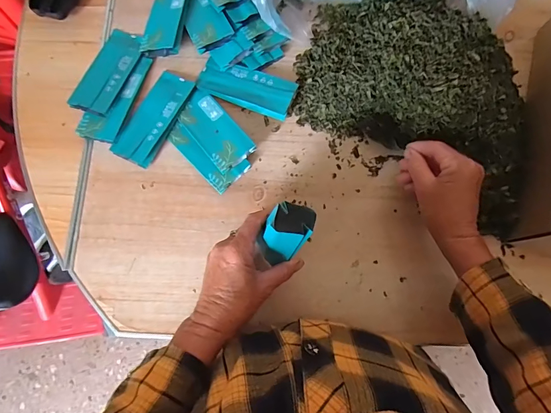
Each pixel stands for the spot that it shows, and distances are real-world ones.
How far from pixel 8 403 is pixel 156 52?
114.2 cm

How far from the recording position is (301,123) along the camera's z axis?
1.634 feet

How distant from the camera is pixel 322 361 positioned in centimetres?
29.0

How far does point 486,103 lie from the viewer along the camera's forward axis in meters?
0.41

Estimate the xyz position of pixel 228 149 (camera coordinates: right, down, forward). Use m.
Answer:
(-0.060, -0.073, 0.469)

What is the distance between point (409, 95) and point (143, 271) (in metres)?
0.38

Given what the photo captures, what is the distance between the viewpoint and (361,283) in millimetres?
454

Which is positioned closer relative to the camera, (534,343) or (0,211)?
(534,343)

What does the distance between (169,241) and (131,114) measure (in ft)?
0.58

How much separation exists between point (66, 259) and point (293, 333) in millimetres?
300

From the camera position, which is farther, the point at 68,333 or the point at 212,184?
the point at 68,333

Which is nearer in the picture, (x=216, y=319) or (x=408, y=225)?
(x=216, y=319)

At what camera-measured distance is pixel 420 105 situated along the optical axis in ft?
1.37

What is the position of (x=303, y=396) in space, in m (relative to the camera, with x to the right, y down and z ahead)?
(0.019, 0.130, 0.255)

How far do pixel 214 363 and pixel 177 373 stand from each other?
34 millimetres

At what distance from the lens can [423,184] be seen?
0.40 metres

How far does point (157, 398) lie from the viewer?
0.30m

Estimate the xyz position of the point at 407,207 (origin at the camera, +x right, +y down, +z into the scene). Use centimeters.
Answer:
(16.8, 0.1, 47.1)

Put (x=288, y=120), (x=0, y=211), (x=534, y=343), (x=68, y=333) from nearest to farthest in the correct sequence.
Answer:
(x=534, y=343) → (x=288, y=120) → (x=0, y=211) → (x=68, y=333)

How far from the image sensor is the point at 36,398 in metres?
1.08

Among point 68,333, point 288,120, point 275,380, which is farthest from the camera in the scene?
point 68,333

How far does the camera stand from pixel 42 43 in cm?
52.0

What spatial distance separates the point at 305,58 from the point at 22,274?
0.84m
